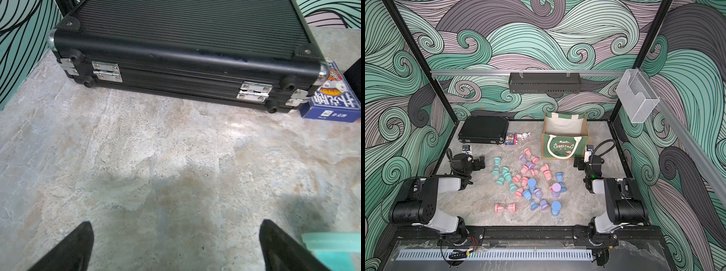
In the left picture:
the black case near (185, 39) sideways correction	1 cm right
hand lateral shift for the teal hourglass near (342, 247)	11 cm right
